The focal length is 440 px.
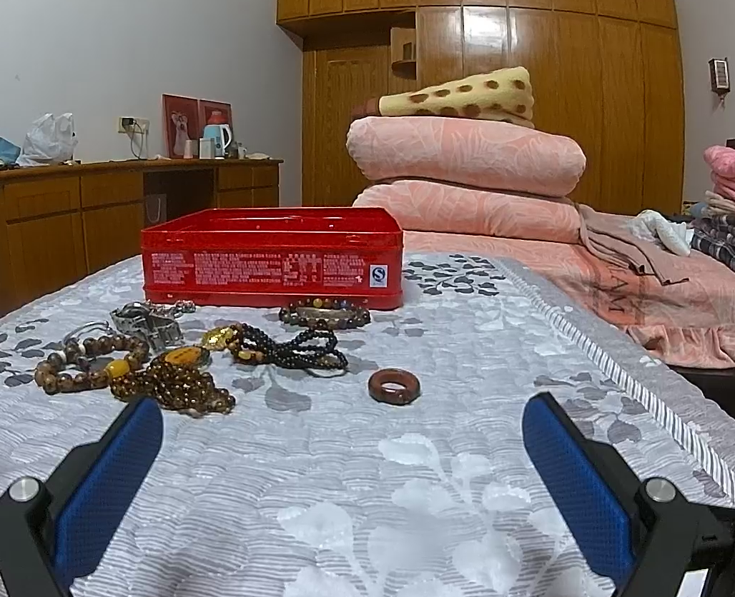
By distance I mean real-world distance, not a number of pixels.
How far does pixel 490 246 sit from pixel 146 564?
100.5 cm

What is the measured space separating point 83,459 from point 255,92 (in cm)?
382.0

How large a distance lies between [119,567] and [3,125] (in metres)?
2.21

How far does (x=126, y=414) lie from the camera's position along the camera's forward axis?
9.3cm

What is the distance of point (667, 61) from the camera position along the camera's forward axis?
2.59 meters

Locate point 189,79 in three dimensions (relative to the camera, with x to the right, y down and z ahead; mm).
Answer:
(-1208, -1498, 2570)

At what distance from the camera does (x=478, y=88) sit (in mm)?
1081

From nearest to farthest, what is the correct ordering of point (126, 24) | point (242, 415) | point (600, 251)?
point (242, 415) → point (600, 251) → point (126, 24)

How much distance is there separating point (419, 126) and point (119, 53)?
2009mm

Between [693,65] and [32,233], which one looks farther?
[693,65]

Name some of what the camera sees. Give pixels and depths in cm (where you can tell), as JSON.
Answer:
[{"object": "metal watch", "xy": [146, 323], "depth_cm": 29.4}, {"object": "spotted blanket", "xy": [463, 97], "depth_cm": 109.2}, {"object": "red tin box", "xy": [272, 266], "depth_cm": 37.6}, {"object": "grey leaf-patterned bed cover", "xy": [412, 522], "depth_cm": 14.3}, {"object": "brown bead bracelet", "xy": [91, 363]}, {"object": "gold-brown bead string", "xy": [181, 383]}]

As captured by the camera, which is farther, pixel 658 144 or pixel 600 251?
pixel 658 144

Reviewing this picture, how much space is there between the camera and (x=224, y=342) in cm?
29.8

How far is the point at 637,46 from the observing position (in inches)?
103.78

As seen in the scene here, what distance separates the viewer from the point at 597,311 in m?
0.86

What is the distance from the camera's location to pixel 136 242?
1.85m

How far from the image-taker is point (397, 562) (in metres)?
0.12

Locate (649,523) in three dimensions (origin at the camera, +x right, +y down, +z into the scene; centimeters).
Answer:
(5.1, 4.1, 5.9)
